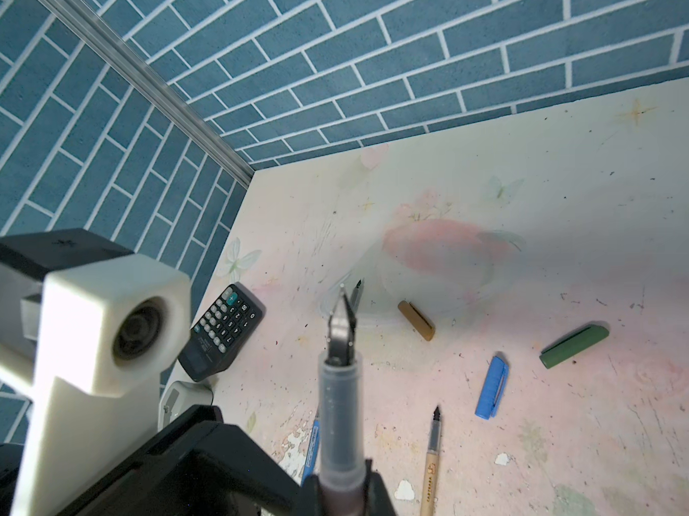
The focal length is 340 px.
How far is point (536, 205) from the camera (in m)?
0.392
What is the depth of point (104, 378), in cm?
9.0
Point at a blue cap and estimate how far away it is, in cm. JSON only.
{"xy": [495, 383], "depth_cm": 33.5}
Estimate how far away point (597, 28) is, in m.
0.356
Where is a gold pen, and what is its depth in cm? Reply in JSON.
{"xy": [430, 480], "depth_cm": 33.3}
